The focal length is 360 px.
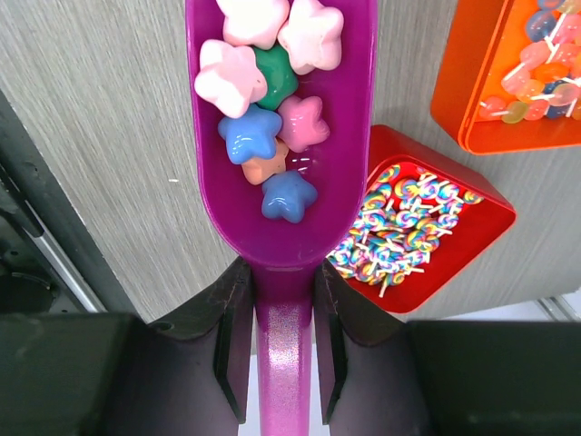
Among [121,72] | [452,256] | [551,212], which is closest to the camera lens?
[121,72]

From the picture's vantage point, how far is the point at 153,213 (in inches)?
13.66

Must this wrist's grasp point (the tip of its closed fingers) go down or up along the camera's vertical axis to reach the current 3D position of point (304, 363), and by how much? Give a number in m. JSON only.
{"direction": "down", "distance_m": 0.037}

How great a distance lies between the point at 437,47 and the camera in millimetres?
286

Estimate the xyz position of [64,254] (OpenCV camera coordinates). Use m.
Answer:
(-0.244, 0.040, 0.379)

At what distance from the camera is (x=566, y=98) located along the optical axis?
322 millimetres

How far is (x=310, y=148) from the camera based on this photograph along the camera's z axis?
14.1 centimetres

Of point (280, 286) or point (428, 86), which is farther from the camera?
point (428, 86)

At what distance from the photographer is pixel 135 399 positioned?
0.126 ft

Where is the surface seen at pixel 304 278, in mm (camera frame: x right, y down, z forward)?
(4, 21, 124)

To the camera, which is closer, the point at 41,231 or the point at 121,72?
the point at 121,72

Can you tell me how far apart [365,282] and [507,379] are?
1.404 feet

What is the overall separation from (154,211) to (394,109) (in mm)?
245

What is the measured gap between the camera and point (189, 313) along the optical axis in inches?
3.21

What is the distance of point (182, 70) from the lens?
0.264m

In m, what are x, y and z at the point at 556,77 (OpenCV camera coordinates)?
(0.234, -0.124, 0.310)

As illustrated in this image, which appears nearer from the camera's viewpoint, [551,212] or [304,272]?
[304,272]

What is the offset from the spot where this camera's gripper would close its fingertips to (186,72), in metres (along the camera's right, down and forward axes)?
(-0.076, -0.127, 0.116)

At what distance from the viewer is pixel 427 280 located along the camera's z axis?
17.33 inches

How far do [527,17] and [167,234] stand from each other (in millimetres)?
374

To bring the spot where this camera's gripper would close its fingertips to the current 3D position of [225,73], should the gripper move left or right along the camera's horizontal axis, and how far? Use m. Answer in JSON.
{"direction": "left", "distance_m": 0.017}

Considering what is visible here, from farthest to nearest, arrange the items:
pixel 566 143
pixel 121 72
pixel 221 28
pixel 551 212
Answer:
pixel 551 212 → pixel 566 143 → pixel 121 72 → pixel 221 28

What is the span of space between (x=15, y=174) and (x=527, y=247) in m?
0.616

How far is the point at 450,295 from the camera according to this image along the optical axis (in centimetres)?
55.2

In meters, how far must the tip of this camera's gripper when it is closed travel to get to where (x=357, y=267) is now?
0.300

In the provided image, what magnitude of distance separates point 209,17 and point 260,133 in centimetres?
3.9

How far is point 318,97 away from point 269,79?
0.019 metres
